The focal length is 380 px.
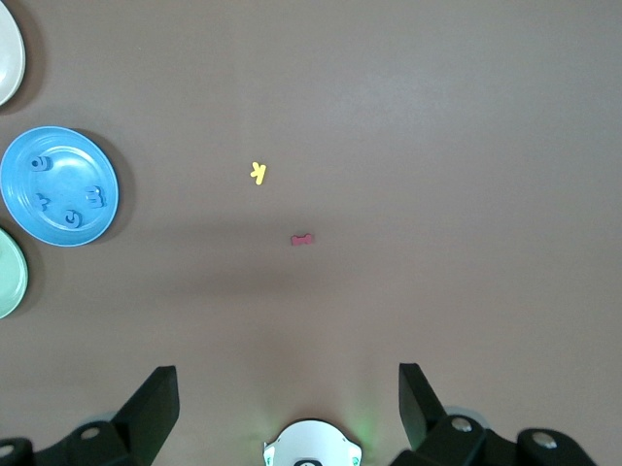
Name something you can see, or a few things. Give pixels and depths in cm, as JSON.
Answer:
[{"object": "blue plate", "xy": [61, 183], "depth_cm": 63.2}]

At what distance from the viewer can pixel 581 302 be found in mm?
645

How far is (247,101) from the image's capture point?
59.6 centimetres

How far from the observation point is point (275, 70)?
0.583 metres

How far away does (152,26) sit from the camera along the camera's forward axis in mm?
576

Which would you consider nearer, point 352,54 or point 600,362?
point 352,54

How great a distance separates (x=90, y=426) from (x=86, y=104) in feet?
2.121

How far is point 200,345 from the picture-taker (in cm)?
69.5

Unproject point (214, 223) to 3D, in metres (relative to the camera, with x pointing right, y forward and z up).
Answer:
(-0.169, 0.642, 0.019)

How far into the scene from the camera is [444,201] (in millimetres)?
617

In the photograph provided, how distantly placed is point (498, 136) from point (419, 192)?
149mm

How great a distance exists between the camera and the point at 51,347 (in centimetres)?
71.0

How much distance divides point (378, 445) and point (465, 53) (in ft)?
2.334

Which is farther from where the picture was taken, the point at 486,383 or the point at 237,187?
the point at 486,383

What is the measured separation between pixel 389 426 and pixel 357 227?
1.300ft

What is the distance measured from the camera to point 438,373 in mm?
687

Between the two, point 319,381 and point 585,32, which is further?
point 319,381

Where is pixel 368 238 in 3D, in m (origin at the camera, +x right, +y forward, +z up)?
(0.094, 0.637, -0.006)
